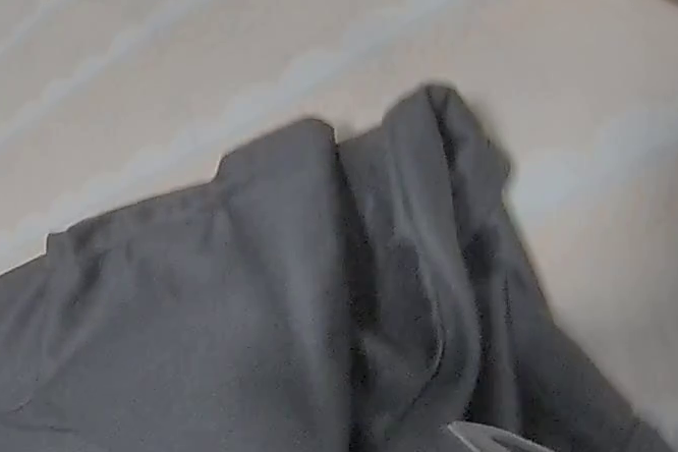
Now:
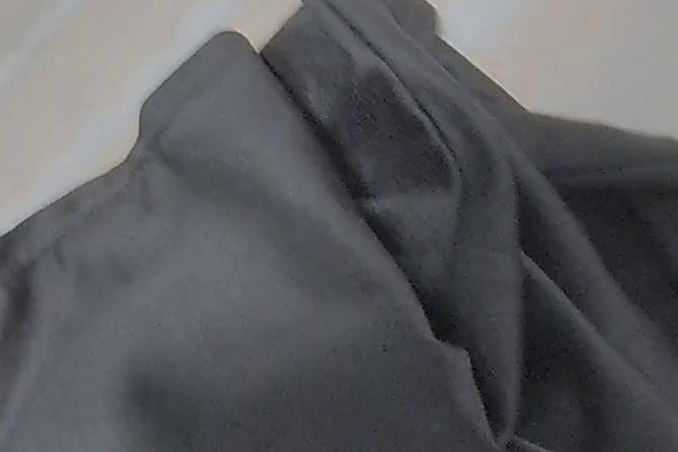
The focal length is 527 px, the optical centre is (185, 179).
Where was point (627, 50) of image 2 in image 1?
[668, 279]
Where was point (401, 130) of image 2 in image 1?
[420, 291]
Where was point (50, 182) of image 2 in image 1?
[143, 170]
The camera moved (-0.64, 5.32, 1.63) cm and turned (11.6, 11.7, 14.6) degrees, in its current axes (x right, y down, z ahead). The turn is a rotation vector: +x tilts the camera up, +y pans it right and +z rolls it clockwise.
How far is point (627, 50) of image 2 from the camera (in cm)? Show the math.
In image 1: (668, 279)
Lens distortion: too large to triangulate
Depth by eye ≈ 11.0 cm
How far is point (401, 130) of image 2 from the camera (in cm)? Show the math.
In image 1: (420, 291)
Lens distortion: too large to triangulate
Depth by eye ≈ 11.5 cm
